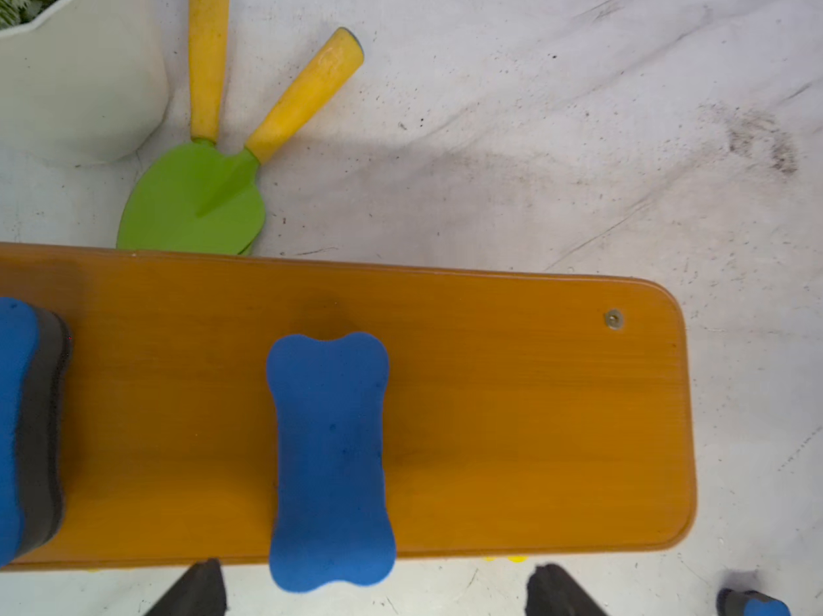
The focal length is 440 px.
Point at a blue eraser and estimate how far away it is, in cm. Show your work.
Location: (333, 539)
Opposite edges: (278, 464), (381, 460)
Size in the image = √((381 - 278)² + (464 - 460)²) = 103 px
Real size ≈ 3.0 cm
Distance from the camera = focal length × real size / size in the image = 440 × 3.0 / 103 = 12.8 cm
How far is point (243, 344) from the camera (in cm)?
15.2
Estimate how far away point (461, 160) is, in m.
0.333
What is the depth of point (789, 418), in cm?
34.5
